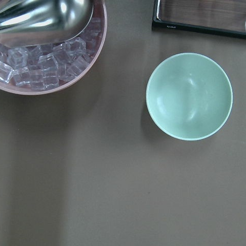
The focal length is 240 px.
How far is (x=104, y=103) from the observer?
40.6 cm

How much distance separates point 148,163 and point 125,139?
57 millimetres

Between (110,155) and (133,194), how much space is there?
0.078 m

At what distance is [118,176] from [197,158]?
0.461 ft

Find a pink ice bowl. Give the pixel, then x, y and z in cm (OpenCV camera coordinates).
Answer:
[30, 76], at (-13.7, -6.8, 34.5)

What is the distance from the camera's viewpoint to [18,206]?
38.4 cm

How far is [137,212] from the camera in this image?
401 millimetres

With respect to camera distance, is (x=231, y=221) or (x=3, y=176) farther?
(x=231, y=221)

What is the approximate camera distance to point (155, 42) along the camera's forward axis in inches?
16.52

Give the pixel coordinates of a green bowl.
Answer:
(189, 96)

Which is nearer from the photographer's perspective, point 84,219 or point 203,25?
point 84,219

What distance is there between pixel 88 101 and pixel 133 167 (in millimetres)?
136

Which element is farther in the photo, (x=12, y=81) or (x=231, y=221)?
(x=231, y=221)

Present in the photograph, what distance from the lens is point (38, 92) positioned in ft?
0.999

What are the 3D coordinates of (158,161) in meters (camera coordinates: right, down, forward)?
(0.060, 0.066, 0.409)

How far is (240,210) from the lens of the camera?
0.417 metres

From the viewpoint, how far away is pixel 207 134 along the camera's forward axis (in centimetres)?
36.4

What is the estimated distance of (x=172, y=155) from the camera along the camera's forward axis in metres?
0.412

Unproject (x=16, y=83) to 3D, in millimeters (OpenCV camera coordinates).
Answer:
(-156, -57, 343)
